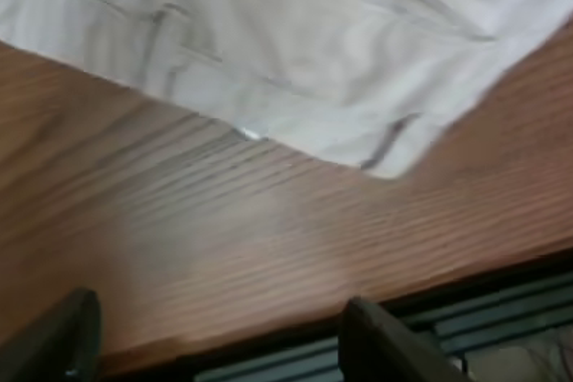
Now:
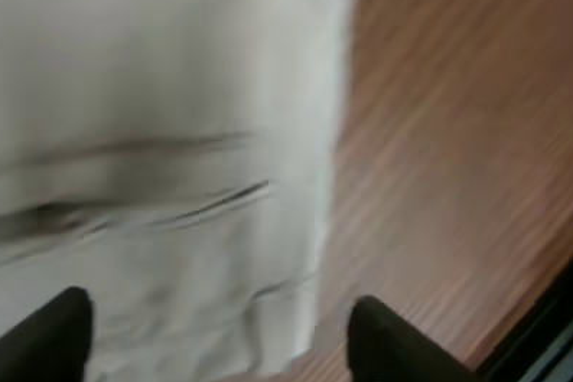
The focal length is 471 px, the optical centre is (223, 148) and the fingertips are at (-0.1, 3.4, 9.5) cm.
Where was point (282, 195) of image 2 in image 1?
[494, 54]
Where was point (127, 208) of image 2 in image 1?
[412, 3]
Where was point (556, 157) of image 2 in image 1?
out of view
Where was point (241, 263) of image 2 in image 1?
[435, 83]
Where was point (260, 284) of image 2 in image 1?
[428, 107]
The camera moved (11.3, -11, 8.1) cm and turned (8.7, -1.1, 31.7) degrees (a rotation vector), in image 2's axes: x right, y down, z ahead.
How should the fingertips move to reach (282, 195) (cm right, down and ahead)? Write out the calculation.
Match in image 1: (494, 54)
Lens distortion: small
Corrected for the turn = (494, 54) rotated by (-8.7, 1.1, -31.7) degrees = (426, -3)
Disparity in y = -3 - 195 = -198 px
Pixels from centre = -3 - 148 = -151 px
Depth = (focal length * move down - pixels from centre * move ahead) / disparity = (471 * (-11) - (-151) * 8.1) / (-198) = (-5181 - (-1223.1)) / (-198) = -3957.9 / (-198) = 20.0 cm
Right of the camera = (x - centre x) * depth / focal length = (282 - 223) * 20.0 / 471 = 2.5 cm
Down from the camera = (y - centre y) * depth / focal length = (195 - 148) * 20.0 / 471 = 2.0 cm
From the fingertips = (right, down, depth) - fingertips = (2.5, 2.0, 20.0) - (-0.1, 3.4, 9.5) = (2.6, -1.4, 10.5) cm
If I closed now, would that point be between the fingertips? no
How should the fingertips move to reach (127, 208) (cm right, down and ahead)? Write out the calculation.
Match in image 1: (412, 3)
Lens distortion: small
Corrected for the turn = (412, 3) rotated by (-8.7, 1.1, -31.7) degrees = (331, -1)
Disparity in y = -1 - 208 = -209 px
Pixels from centre = -1 - 148 = -149 px
Depth = (focal length * move down - pixels from centre * move ahead) / disparity = (471 * (-11) - (-149) * 8.1) / (-209) = (-5181 - (-1206.9)) / (-209) = -3974.1 / (-209) = 19.0 cm
Right of the camera = (x - centre x) * depth / focal length = (127 - 223) * 19.0 / 471 = -3.9 cm
Down from the camera = (y - centre y) * depth / focal length = (208 - 148) * 19.0 / 471 = 2.4 cm
From the fingertips = (right, down, depth) - fingertips = (-3.9, 2.4, 19.0) - (-0.1, 3.4, 9.5) = (-3.8, -1.0, 9.5) cm
If I closed now, would that point be between the fingertips? no
